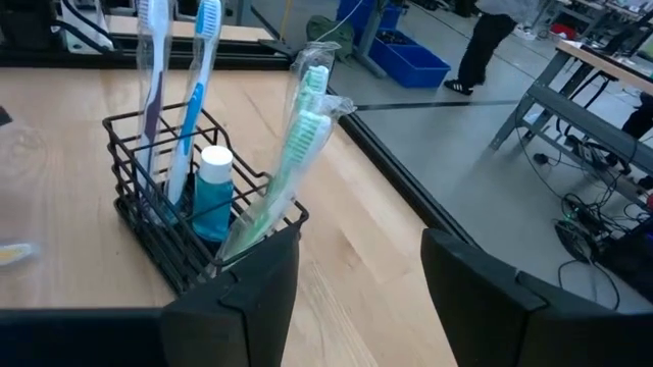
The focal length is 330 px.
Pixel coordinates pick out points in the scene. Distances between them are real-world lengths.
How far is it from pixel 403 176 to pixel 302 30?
9.750ft

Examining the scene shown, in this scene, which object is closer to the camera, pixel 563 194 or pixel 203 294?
pixel 203 294

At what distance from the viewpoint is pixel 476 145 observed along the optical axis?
2.529 m

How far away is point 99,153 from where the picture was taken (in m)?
0.341

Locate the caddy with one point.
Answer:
(194, 219)

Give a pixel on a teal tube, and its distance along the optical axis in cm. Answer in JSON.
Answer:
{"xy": [212, 193], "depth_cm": 25.0}

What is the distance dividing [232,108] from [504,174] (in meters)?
2.311

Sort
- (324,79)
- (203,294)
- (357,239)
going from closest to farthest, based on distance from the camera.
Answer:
(203,294), (324,79), (357,239)

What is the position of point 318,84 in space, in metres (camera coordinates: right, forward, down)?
(-0.006, 0.199, -0.061)

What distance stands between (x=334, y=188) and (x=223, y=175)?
185mm

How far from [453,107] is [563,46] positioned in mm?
962

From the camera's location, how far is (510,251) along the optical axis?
5.727 ft

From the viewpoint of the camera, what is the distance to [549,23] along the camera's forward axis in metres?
5.551

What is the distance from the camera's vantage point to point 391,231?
0.380m

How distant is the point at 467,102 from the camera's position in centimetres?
310.3

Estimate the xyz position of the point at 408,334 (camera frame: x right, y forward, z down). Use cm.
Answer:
(7.2, 29.3, 13.4)

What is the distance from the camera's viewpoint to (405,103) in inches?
106.32

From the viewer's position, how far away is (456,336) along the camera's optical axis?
0.271ft

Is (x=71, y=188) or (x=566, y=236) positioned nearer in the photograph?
(x=71, y=188)
